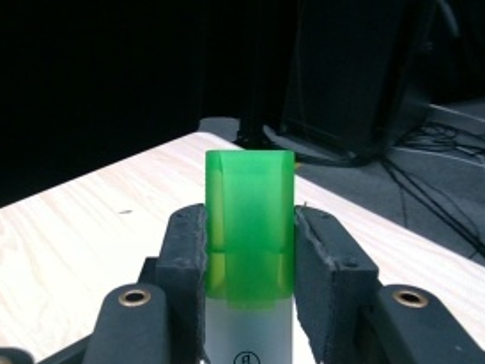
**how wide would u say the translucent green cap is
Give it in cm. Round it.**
2 centimeters

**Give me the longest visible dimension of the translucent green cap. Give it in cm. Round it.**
4 centimeters

